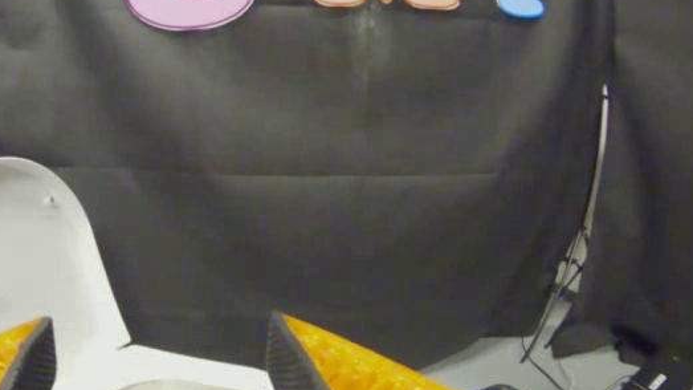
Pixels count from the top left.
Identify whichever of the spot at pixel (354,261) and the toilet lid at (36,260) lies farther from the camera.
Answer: The spot at pixel (354,261).
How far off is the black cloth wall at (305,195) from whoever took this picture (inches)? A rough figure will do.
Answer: Approximately 34 inches.
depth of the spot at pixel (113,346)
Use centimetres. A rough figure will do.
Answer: Approximately 62 centimetres.
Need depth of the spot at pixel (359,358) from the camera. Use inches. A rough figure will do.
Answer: Approximately 5 inches.
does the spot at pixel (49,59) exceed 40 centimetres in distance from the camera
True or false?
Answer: True.
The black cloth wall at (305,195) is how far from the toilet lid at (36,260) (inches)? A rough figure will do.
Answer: Approximately 20 inches.
